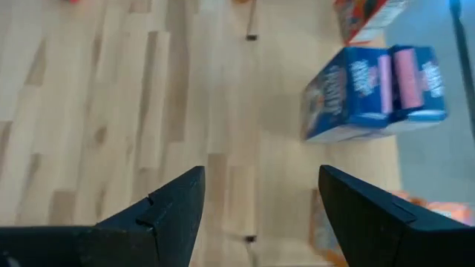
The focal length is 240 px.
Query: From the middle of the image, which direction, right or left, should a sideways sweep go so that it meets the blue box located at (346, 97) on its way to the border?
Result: right
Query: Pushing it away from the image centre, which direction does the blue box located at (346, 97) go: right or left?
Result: right
